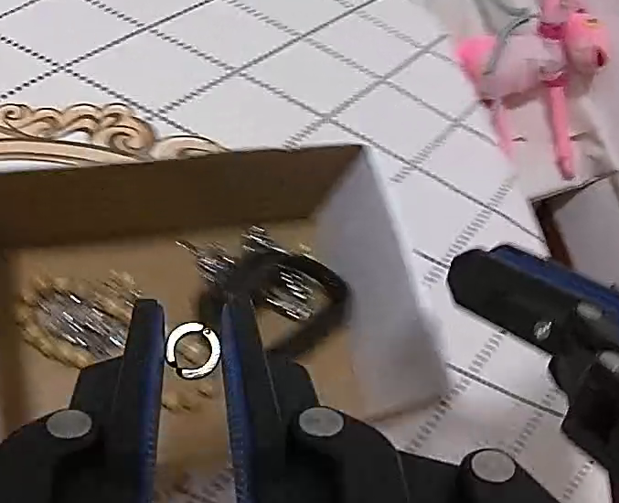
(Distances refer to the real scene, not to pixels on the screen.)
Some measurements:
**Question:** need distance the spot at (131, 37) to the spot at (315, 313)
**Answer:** 20.1 centimeters

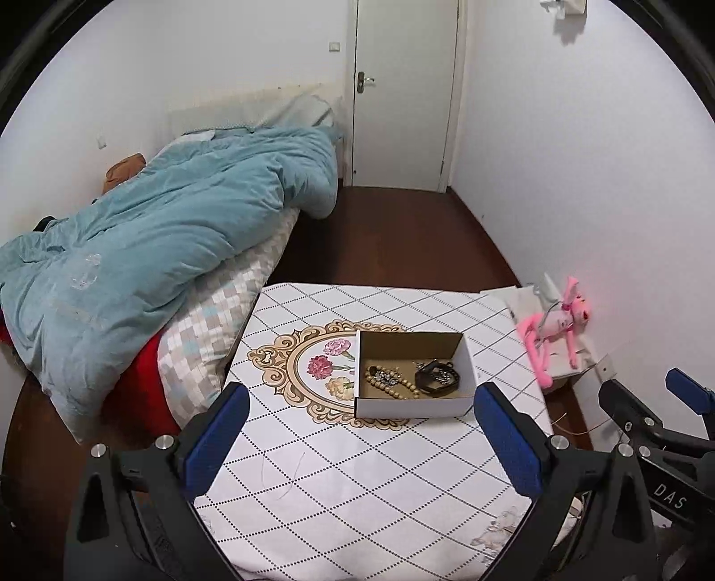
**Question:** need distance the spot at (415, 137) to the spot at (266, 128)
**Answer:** 122.6 centimeters

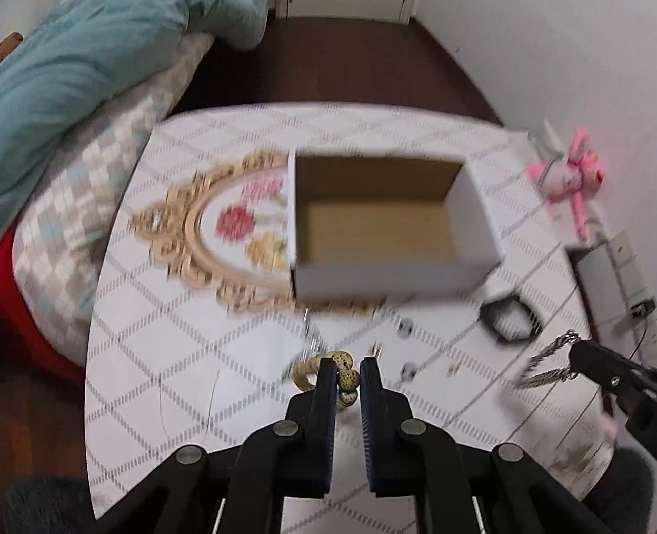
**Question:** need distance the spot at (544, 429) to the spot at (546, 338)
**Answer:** 10.1 centimeters

